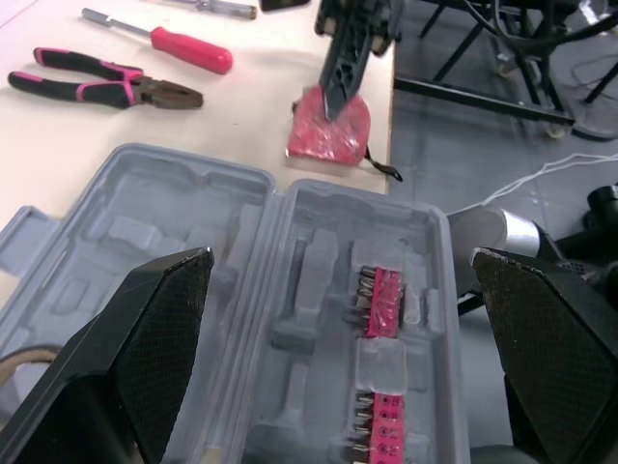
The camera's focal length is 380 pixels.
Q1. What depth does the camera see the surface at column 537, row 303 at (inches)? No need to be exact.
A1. 3 in.

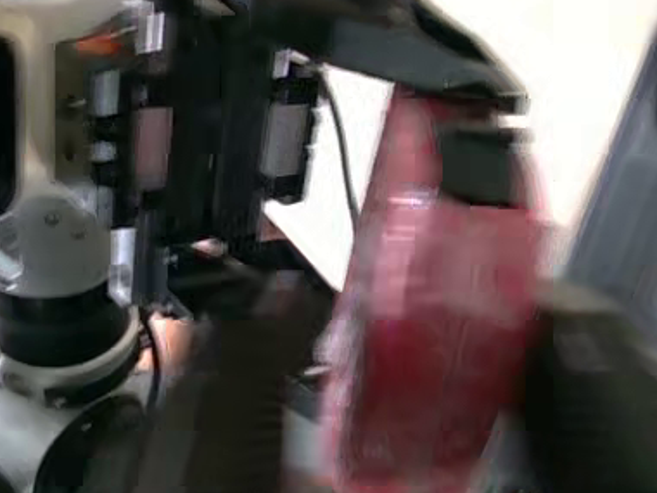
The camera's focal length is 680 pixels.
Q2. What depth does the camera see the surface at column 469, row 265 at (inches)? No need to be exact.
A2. 3 in.

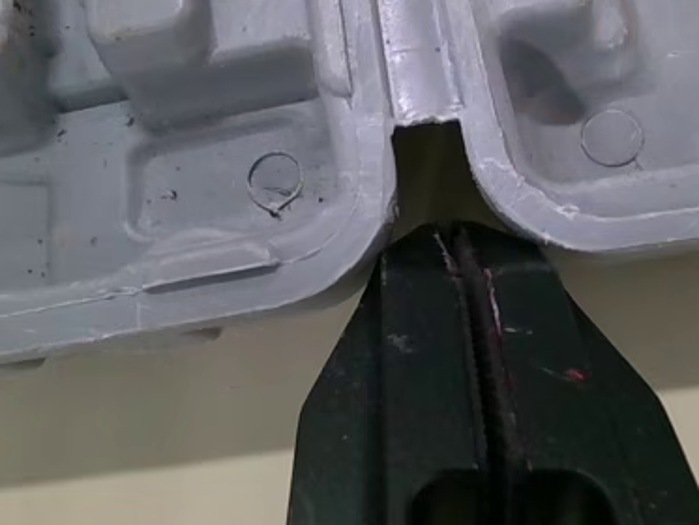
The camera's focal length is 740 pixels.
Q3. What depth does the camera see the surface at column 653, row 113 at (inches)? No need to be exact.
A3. 4 in.

